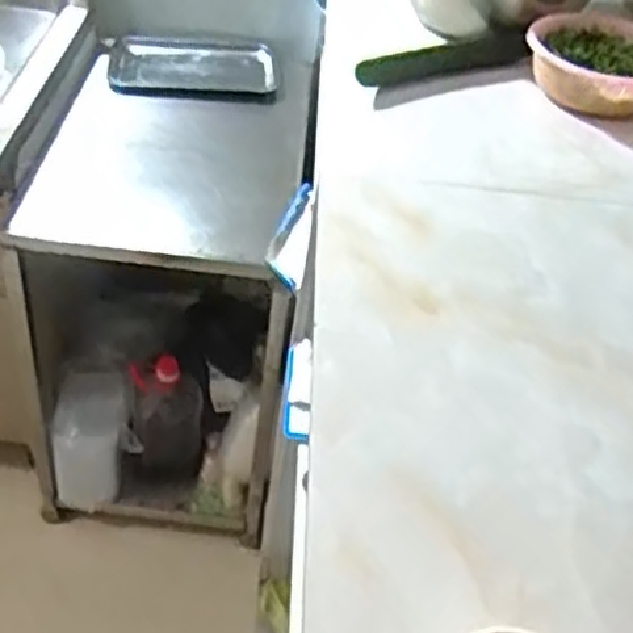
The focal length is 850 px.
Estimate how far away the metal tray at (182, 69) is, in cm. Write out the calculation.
Edge pixels: (108, 63), (278, 68)
Real size ~ 31.1 cm
Apparent size = sqrt((278 - 108)**2 + (68 - 63)**2) = 170 px
Depth = focal length * real size / apparent size = 850 * 31.1 / 170 = 155.5 cm
